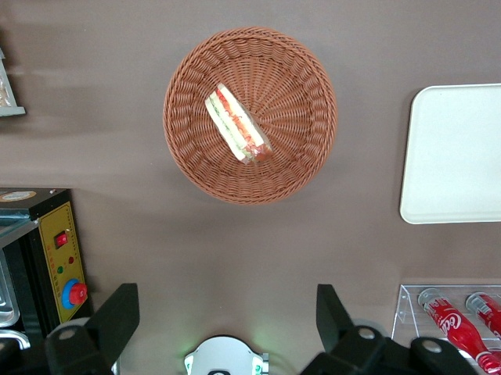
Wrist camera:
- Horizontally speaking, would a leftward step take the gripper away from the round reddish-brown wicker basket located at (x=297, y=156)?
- yes
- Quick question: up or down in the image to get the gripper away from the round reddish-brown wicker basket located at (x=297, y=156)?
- down
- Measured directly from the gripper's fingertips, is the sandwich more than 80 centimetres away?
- no
